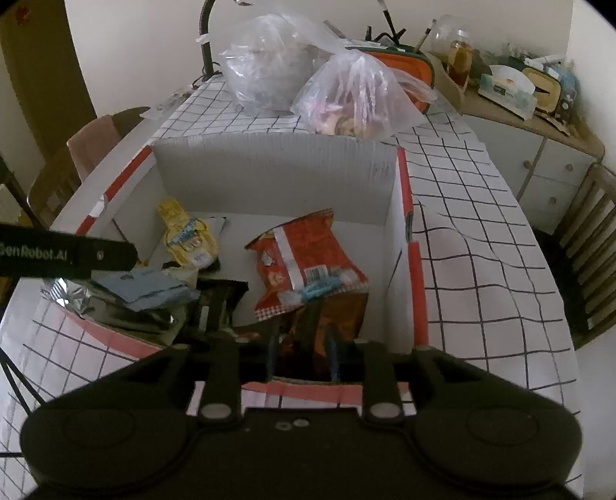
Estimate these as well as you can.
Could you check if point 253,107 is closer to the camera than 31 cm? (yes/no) no
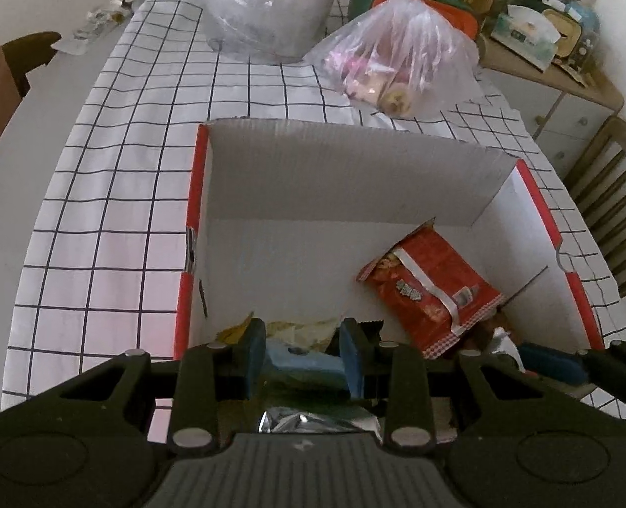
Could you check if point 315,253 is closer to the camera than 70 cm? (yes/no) yes
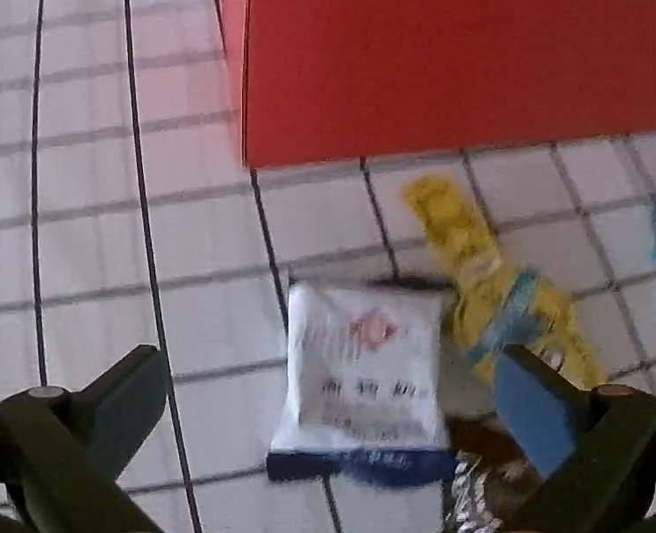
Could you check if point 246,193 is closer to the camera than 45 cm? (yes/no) yes
